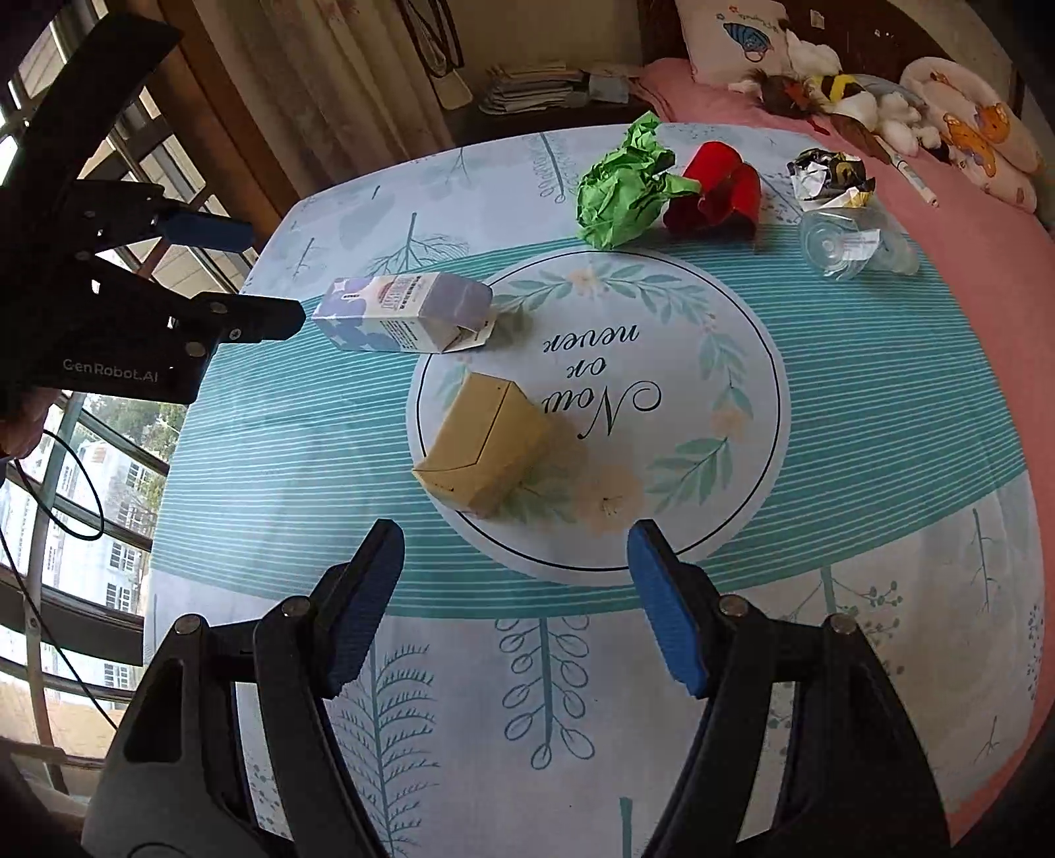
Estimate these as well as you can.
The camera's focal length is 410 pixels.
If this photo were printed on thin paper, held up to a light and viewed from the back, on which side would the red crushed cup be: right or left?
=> left
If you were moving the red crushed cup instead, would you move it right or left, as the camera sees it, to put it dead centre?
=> left
